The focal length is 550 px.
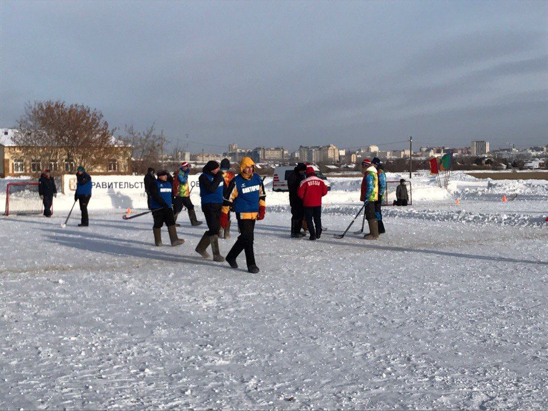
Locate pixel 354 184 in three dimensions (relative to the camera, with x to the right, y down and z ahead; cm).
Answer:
(535, -140, 3653)

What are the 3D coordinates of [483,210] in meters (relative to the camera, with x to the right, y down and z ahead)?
(7.73, 0.19, 20.39)

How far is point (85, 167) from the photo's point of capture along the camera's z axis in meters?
41.2

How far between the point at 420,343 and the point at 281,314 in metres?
1.66

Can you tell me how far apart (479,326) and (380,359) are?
59.6 inches

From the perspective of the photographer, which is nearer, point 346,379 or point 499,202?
point 346,379

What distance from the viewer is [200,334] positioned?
5.34 metres

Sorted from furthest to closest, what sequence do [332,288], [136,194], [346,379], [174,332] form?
1. [136,194]
2. [332,288]
3. [174,332]
4. [346,379]

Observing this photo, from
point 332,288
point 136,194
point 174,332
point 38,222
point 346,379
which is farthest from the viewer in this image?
point 136,194

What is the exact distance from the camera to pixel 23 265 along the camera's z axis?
933cm

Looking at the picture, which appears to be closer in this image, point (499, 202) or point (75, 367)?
point (75, 367)

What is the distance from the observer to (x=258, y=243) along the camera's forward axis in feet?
39.7

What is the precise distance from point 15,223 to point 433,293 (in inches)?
565

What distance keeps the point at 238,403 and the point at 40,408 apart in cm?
130

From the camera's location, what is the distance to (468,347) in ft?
16.0

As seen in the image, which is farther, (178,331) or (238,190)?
(238,190)

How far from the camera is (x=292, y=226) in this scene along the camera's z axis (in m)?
13.1

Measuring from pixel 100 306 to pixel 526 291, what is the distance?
531 centimetres

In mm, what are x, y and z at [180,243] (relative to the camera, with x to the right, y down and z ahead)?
(-1959, 786, 11508)

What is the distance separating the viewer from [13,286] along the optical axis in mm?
7598

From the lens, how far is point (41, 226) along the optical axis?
53.4ft

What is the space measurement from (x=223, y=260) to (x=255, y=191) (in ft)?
5.43

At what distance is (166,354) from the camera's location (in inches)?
186
